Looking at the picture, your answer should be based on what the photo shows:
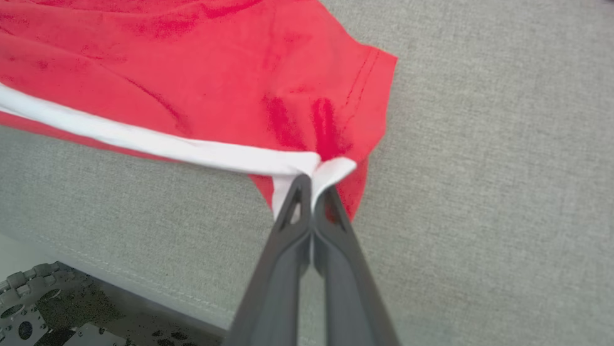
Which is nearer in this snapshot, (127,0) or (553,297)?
(553,297)

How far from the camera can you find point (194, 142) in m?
0.195

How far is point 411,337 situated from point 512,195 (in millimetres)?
100

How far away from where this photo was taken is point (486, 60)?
0.621 ft

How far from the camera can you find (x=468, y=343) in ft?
0.542

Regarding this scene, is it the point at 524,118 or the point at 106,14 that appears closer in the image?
the point at 524,118

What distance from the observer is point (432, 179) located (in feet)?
0.597

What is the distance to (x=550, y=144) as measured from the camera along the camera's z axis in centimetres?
17.7

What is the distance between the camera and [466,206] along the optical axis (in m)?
0.177

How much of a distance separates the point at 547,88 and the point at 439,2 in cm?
8.8

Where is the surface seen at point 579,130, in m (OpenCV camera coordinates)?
(0.164, -0.025, 0.176)

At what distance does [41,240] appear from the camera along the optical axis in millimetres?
215

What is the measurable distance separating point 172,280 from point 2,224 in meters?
0.148

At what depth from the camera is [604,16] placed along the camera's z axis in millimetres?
187

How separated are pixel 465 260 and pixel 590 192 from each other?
3.31 inches

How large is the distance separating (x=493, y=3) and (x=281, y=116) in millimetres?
162

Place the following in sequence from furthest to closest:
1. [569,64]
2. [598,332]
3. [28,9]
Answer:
1. [28,9]
2. [569,64]
3. [598,332]

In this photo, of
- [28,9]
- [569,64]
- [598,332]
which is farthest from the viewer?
[28,9]

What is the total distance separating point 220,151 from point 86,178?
10.9cm

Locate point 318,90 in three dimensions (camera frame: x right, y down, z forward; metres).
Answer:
(0.007, -0.048, 0.175)

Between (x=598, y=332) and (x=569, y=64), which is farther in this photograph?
(x=569, y=64)

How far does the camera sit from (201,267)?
191 millimetres

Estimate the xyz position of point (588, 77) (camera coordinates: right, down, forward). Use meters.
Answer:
(0.176, -0.060, 0.181)
